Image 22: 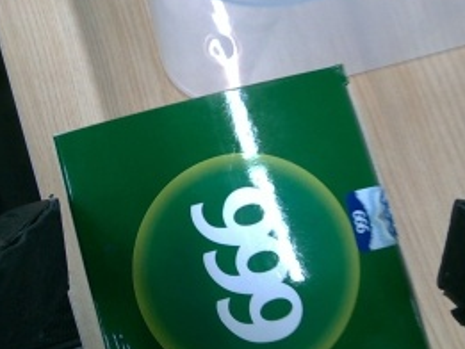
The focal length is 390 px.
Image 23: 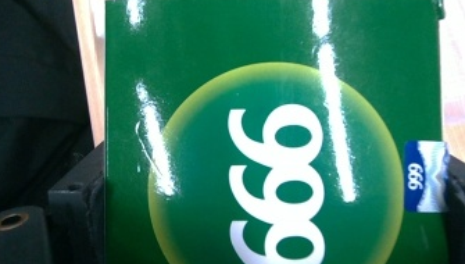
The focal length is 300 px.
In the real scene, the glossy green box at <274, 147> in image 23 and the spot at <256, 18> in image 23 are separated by 29 mm, point to point.
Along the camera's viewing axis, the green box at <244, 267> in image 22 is 93 mm out.
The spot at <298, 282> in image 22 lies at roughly 93 mm from the camera.
